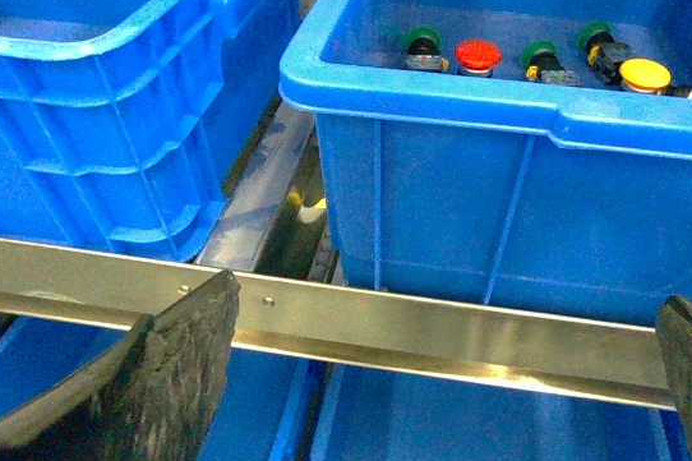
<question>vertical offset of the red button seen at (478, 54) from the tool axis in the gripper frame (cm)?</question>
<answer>down: 5.6 cm</answer>
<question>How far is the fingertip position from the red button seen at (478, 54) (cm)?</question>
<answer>37.8 cm</answer>
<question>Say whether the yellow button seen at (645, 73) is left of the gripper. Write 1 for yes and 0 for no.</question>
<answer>0</answer>
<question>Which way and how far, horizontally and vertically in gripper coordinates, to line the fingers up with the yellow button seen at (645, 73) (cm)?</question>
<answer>right: 21.0 cm, then down: 7.0 cm</answer>
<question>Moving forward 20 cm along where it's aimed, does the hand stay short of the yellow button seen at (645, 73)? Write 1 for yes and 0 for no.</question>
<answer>1</answer>
